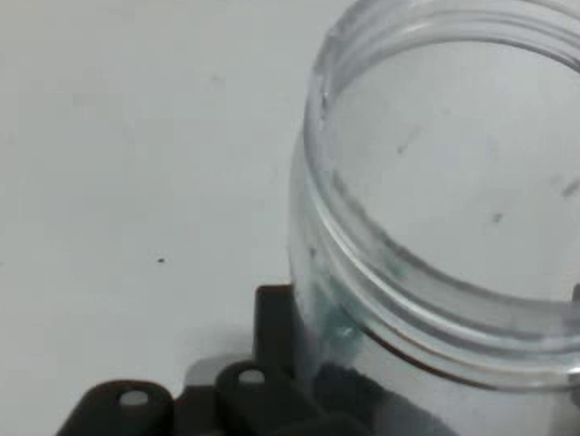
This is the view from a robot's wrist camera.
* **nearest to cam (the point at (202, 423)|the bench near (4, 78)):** the point at (202, 423)
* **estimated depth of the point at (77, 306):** 51.8 cm
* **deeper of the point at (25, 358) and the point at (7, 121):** the point at (7, 121)
